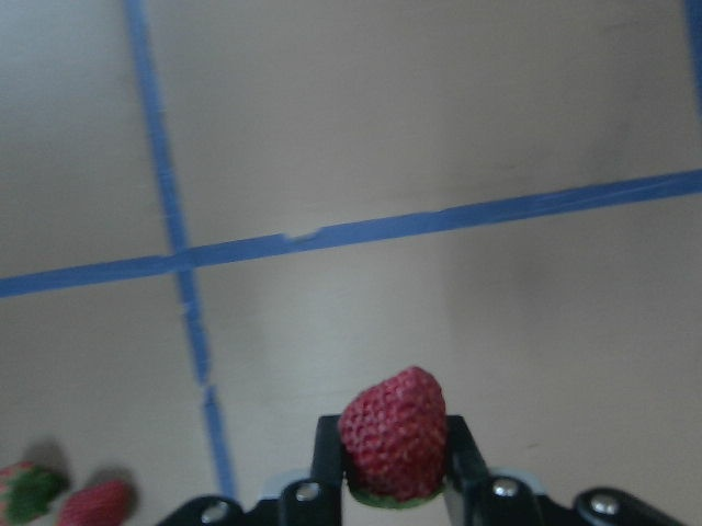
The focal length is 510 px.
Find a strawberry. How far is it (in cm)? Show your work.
Position in the image: (393, 424)
Opposite edges: (345, 447), (447, 430)
Size in pixels = √((447 - 345)² + (447 - 430)²) = 103 px
Real size ≈ 2.9 cm
Depth = focal length × real size / size in pixels = 510 × 2.9 / 103 = 14.4 cm
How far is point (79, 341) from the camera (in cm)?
26.0
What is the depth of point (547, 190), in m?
0.221
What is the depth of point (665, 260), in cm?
21.7
